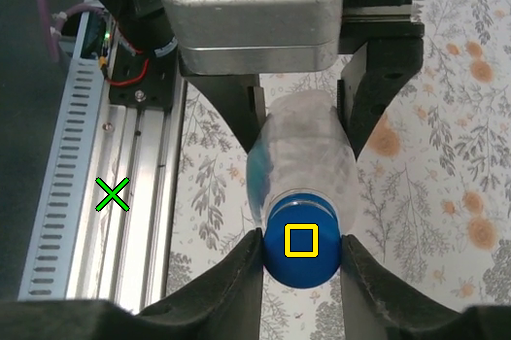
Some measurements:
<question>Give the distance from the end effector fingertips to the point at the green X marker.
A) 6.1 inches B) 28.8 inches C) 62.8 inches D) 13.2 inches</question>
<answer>D)</answer>
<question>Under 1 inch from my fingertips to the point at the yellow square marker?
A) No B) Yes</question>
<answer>B)</answer>
